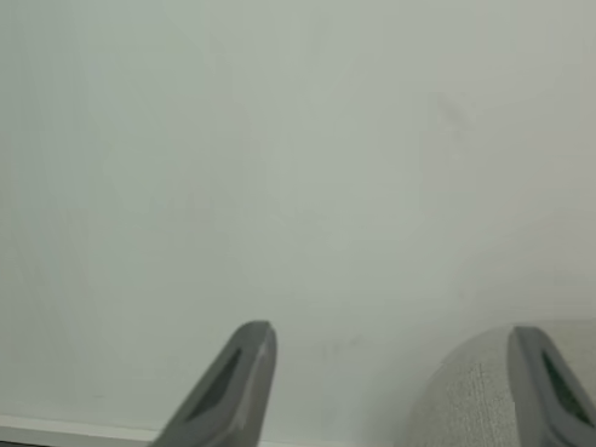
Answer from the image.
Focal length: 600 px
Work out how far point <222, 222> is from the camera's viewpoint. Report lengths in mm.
519 mm, roughly.
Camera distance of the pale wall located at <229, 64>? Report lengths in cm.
Depth: 46.9 cm.
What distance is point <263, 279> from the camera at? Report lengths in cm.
Somewhere near 53.3 cm.
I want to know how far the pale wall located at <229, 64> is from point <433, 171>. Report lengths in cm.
approx 17.3 cm
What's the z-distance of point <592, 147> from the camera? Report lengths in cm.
Roughly 44.6 cm from the viewpoint.
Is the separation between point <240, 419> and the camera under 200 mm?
yes
